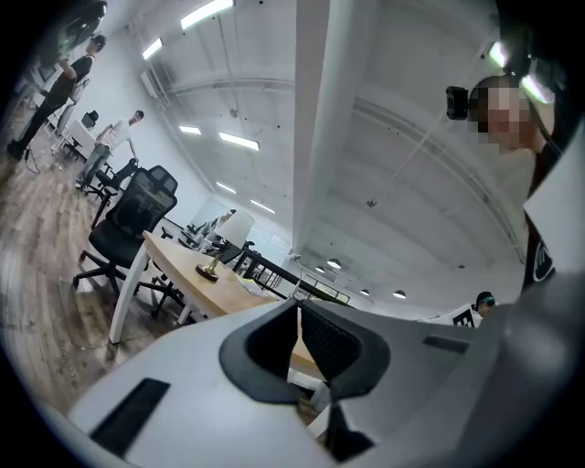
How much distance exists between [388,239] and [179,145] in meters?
8.25

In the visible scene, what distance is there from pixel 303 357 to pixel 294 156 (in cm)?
176.5

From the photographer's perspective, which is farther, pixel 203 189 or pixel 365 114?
pixel 203 189

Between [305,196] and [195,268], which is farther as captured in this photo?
[305,196]

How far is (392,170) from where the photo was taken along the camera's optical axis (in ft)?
7.41

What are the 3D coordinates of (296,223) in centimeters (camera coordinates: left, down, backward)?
(-6.0, -22.5, -335.3)

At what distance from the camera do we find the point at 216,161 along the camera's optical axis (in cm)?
534.2

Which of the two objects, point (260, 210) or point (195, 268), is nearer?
point (195, 268)

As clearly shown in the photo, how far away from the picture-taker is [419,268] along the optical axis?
390.2 cm

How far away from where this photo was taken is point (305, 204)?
8.271ft

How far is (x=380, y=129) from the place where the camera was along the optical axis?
164.3cm

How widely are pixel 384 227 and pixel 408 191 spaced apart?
1503mm

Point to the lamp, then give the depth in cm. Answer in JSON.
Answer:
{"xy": [234, 232], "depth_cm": 65.7}

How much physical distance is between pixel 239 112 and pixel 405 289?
8293 mm

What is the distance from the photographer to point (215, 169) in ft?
19.20

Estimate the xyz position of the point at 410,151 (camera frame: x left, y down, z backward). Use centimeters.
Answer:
(-189.1, -132.3, -164.2)

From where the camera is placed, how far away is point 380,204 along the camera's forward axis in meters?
3.15

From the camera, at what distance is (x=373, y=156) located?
2.26 metres
